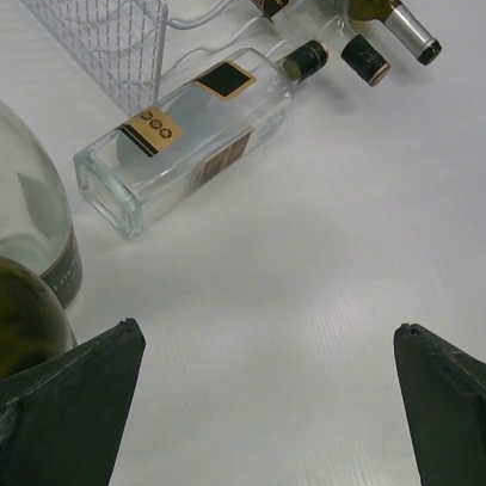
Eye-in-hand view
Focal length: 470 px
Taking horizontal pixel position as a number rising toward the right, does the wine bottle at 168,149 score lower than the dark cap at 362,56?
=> Yes
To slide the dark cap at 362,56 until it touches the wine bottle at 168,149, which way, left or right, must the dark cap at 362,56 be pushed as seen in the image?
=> Left
